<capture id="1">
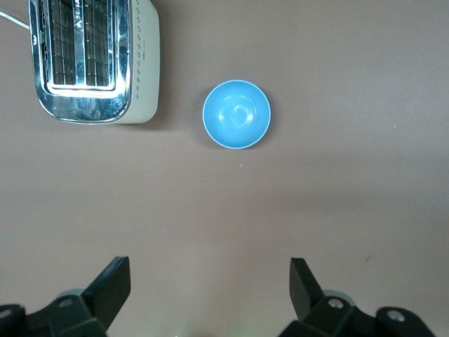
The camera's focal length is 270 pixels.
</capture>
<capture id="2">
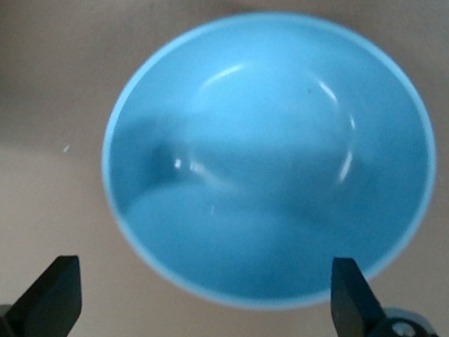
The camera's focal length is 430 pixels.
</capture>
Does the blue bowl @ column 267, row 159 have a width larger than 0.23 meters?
No.
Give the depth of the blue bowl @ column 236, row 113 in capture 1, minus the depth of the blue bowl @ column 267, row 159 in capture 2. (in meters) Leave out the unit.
0.364
